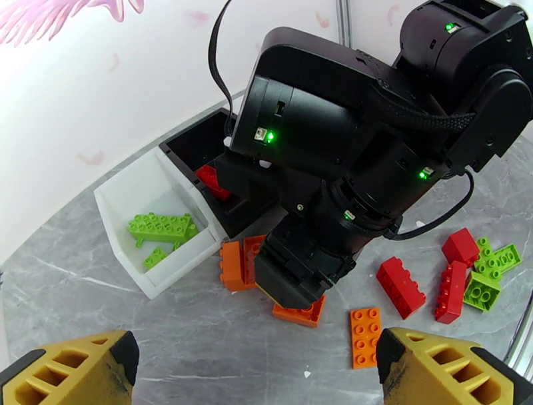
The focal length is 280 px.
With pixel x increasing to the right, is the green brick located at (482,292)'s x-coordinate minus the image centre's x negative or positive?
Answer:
Positive.
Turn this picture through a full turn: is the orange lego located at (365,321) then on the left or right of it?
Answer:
Right.
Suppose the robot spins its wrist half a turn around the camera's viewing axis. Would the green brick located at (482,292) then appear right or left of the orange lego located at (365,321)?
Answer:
Left.
